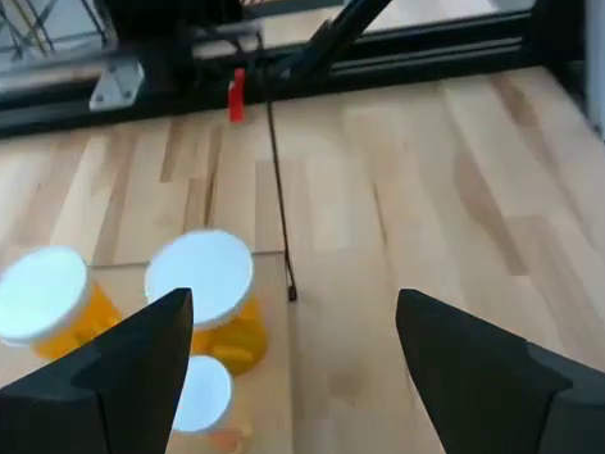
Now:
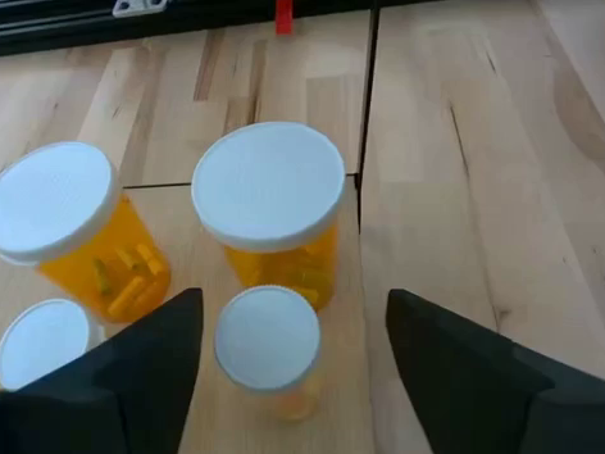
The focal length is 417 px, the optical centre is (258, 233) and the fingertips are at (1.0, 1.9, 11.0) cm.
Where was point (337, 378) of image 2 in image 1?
[263, 421]
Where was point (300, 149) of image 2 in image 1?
[224, 254]
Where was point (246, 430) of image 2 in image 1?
out of view
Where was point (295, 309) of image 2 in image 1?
[217, 373]
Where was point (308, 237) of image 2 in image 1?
[228, 320]
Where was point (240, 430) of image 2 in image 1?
out of view
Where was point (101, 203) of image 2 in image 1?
[80, 297]
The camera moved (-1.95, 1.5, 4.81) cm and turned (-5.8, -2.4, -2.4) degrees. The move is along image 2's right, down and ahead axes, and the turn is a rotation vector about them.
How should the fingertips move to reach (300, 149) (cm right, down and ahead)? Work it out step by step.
Same point in image 1: (224, 254)
Lens distortion: small
Without the rotation = (224, 254) rotated by (5.8, 2.4, 2.4) degrees = (242, 211)
Parallax in y = 211 − 149 = 62 px
Pixels from centre = 211 − 233 = -22 px
Depth = (focal length × move down − pixels from centre × move ahead) / parallax = (417 × 1.5 − (-22) × 4.81) / 62 = (625.5 − (-105.82)) / 62 = 731.32 / 62 = 11.8 cm
Right of the camera = (x − centre x) × depth / focal length = (300 − 258) × 11.8 / 417 = 1.2 cm
Down from the camera = (y − centre y) × depth / focal length = (149 − 233) × 11.8 / 417 = -2.4 cm
Offset = (right, down, depth) − fingertips = (1.2, -2.4, 11.8) − (1.0, 1.9, 11.0) = (0.2, -4.3, 0.8) cm
Between the fingers? no
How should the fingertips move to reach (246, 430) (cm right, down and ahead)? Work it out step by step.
Same point in image 1: out of view, so can't triangulate
Depth ≈ 14.5 cm
Right of the camera = (x − centre x) × depth / focal length = (246 − 258) × 14.5 / 417 = -0.4 cm
Down from the camera = (y − centre y) × depth / focal length = (430 − 233) × 14.5 / 417 = 6.9 cm
Offset = (right, down, depth) − fingertips = (-0.4, 6.9, 14.5) − (1.0, 1.9, 11.0) = (-1.4, 5.0, 3.5) cm
Between the fingers? no
